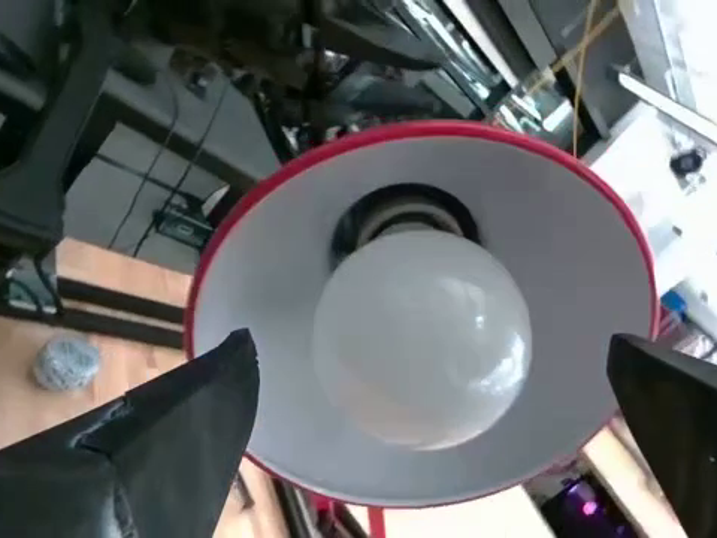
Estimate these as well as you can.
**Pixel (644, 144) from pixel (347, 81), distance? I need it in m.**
5.601 m

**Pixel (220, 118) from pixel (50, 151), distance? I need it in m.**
0.569 m

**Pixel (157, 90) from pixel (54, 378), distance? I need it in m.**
0.598 m

